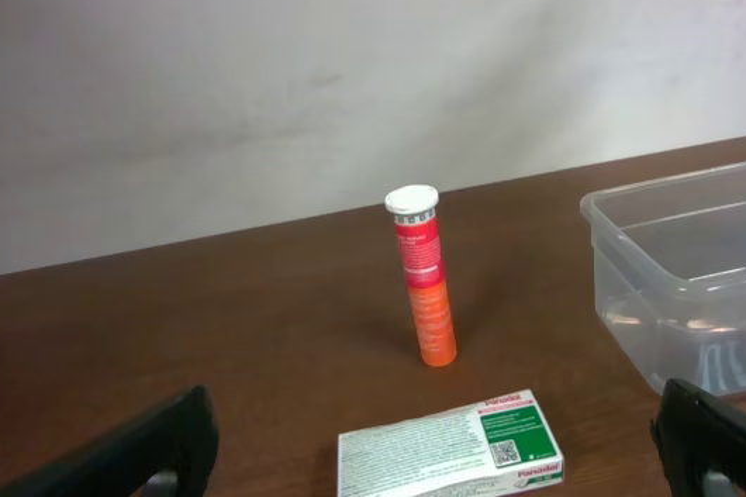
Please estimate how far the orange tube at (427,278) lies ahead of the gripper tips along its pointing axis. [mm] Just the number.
196
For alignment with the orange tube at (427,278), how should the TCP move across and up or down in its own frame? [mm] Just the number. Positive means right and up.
(-9, -84)
